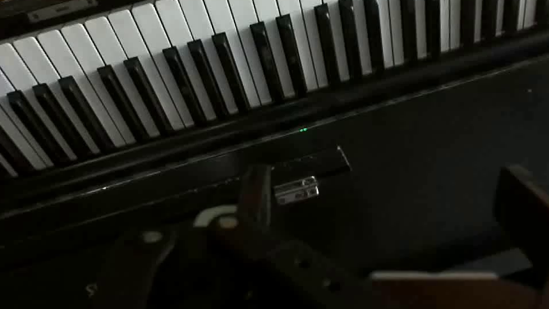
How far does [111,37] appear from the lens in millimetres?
429

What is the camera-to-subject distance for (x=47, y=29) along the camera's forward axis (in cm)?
42.2

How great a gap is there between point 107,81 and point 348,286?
1.406 ft

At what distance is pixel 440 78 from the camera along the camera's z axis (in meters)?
0.49

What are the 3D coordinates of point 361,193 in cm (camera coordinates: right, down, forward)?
(8.9, 4.0, 42.7)

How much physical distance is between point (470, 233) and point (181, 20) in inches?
13.74

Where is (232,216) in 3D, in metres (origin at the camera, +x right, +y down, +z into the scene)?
(-0.012, 0.017, 0.120)

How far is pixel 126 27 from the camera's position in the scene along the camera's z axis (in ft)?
1.40

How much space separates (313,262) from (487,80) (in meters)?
0.47

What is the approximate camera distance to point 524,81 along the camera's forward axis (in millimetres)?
473

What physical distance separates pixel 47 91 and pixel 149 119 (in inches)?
4.09

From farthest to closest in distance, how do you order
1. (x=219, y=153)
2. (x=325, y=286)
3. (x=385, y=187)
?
(x=219, y=153)
(x=385, y=187)
(x=325, y=286)

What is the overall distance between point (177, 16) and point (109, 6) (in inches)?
2.65

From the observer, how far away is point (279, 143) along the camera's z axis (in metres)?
0.48

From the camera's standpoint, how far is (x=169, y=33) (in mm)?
434

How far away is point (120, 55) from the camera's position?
44.1 cm

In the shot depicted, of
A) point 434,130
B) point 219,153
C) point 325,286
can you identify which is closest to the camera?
point 325,286

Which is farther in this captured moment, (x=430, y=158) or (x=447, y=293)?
(x=430, y=158)

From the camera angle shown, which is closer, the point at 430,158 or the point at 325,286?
the point at 325,286

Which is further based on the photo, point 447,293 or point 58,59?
point 58,59

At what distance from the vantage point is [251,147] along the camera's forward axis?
0.48 meters

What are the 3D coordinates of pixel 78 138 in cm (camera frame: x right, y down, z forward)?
(-21.9, -1.9, 48.8)

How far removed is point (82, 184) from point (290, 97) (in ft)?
0.84
